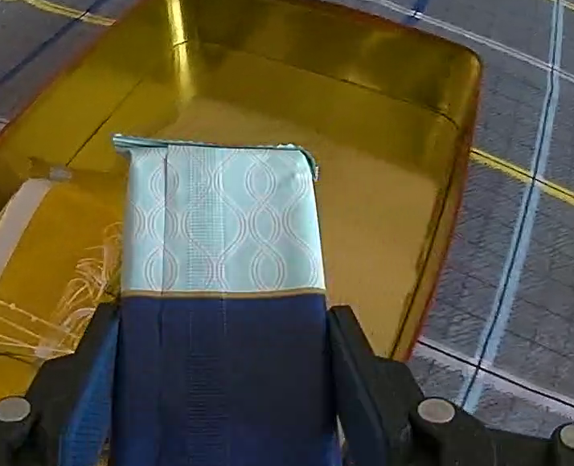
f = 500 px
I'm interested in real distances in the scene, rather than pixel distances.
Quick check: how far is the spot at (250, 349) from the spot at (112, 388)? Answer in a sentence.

Taking depth into account, the spot at (250, 349) and the spot at (112, 388) are 31 millimetres apart.

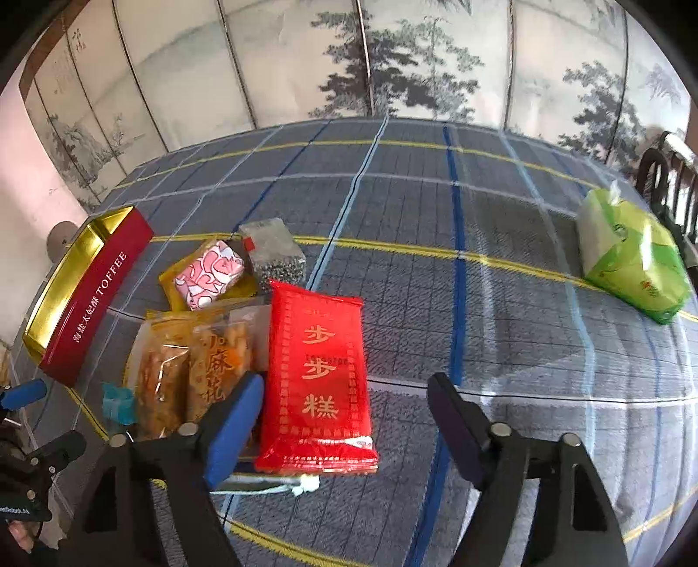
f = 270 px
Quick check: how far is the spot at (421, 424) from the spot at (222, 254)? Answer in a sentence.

Taking depth into account, the spot at (421, 424) and the spot at (222, 254) are 166 millimetres apart.

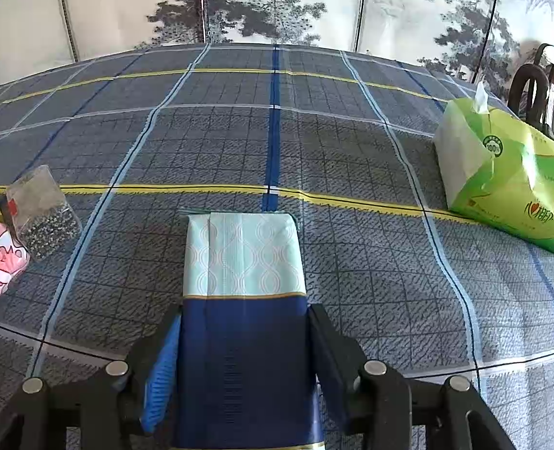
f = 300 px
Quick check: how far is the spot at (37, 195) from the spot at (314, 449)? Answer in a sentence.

Taking depth into account, the spot at (37, 195) and the spot at (314, 449) are 181 millimetres apart.

